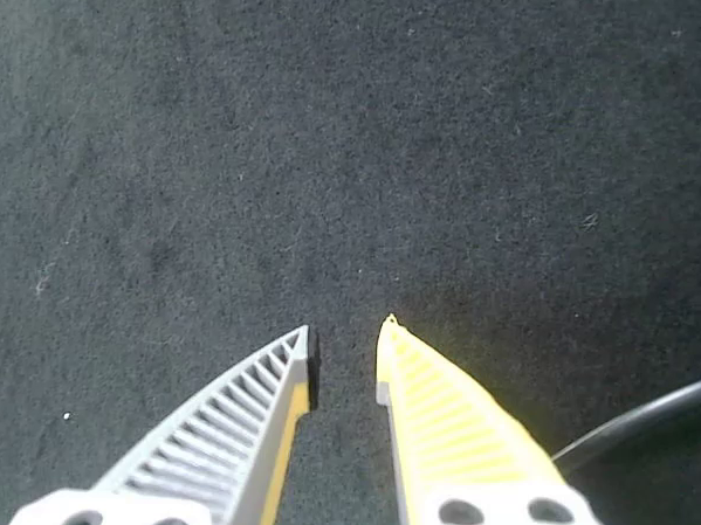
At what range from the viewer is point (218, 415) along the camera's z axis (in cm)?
9.6

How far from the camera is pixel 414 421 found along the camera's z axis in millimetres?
98

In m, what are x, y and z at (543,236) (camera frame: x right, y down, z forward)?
(0.054, -0.007, 0.150)

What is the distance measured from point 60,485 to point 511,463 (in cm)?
17.2

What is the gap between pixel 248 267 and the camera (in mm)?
180

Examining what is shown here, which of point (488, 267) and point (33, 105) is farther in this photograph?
point (33, 105)

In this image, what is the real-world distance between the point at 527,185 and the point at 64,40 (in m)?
0.210

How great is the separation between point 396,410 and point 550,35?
12.5cm

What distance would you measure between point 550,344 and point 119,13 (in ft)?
0.709

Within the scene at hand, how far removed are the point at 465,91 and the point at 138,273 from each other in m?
0.130

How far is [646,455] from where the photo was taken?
13.1cm

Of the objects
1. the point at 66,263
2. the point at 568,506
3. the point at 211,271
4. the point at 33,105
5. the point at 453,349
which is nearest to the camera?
the point at 568,506

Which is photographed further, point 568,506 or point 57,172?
point 57,172

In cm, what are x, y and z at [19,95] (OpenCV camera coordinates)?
(-14.9, -7.5, 23.6)

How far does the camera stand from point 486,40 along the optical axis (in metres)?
0.168

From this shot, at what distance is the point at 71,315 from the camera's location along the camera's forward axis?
0.660 ft

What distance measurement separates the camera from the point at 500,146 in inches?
6.27

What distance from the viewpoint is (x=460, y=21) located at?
0.172 metres

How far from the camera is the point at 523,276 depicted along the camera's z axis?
0.491 feet

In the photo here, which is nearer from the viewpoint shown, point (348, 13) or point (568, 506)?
point (568, 506)

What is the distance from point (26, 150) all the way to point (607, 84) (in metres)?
0.226

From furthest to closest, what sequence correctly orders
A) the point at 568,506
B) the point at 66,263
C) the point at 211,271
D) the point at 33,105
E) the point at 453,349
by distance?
the point at 33,105 > the point at 66,263 > the point at 211,271 > the point at 453,349 > the point at 568,506

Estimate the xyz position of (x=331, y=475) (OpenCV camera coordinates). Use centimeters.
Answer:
(-0.6, 6.2, 15.7)
